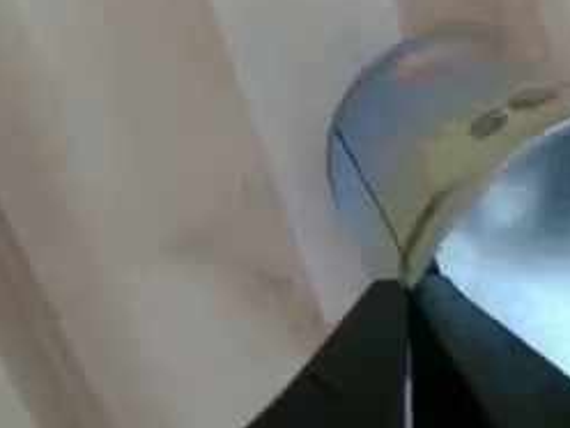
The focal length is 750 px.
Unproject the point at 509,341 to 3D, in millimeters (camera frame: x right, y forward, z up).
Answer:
(25, 81, -14)

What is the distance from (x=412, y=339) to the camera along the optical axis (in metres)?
0.087

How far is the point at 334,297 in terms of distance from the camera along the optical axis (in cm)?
20.6

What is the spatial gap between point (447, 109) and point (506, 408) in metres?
0.078

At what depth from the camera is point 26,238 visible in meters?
0.196

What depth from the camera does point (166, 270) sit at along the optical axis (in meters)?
0.201

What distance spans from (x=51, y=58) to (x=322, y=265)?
0.087 meters

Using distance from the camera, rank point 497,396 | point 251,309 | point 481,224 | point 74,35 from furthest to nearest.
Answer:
point 251,309, point 74,35, point 481,224, point 497,396

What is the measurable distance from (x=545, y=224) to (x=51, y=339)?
13.3 cm

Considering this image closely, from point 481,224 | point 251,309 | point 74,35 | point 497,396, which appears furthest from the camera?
point 251,309

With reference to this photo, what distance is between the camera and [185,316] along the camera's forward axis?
0.205 m

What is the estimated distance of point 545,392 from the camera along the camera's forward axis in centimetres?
6.9

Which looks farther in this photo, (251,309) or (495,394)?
(251,309)

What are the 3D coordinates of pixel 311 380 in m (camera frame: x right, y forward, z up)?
(0.003, 0.072, -0.016)

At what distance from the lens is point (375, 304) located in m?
0.092

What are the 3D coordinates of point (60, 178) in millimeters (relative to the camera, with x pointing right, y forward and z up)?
(-56, 192, 9)

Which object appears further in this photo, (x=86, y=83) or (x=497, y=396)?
(x=86, y=83)

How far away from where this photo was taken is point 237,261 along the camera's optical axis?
0.660ft

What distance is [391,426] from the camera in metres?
0.063

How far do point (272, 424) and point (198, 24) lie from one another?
138 mm

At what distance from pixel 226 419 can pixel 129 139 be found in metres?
0.083

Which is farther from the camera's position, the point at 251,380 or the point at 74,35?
the point at 251,380

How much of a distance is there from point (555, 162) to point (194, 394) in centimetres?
12.3
